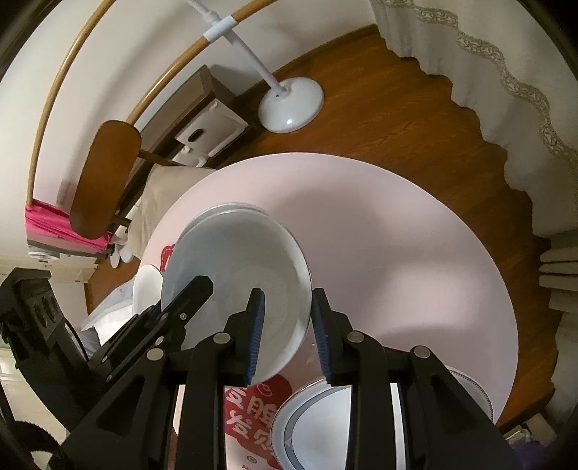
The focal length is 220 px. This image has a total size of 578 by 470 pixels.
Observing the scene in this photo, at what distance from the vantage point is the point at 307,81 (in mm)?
1050

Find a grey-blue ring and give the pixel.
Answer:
[318,427]

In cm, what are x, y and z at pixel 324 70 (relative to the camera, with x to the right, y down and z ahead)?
(23.9, -103.4, 105.4)

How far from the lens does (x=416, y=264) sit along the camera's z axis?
0.16 metres

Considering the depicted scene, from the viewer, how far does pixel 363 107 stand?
93.2cm

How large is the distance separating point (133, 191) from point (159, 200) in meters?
0.54

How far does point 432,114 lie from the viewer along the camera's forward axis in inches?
29.48

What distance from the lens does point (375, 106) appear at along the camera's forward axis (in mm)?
900

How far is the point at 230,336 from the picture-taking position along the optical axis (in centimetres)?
7.9

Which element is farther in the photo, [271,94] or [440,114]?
[271,94]

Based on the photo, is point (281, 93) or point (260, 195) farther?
point (281, 93)

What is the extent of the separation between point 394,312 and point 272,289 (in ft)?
0.34

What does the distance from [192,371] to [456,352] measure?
0.635ft

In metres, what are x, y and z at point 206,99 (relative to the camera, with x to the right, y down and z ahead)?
(-0.363, -0.650, 0.837)

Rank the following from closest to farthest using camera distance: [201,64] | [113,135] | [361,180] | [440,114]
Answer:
[361,180] < [113,135] < [440,114] < [201,64]

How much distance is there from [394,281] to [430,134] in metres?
0.96

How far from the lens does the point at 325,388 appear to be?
0.470 ft

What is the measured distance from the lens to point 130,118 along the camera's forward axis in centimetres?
73.2

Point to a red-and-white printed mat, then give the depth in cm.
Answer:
(253, 409), 20.8 cm
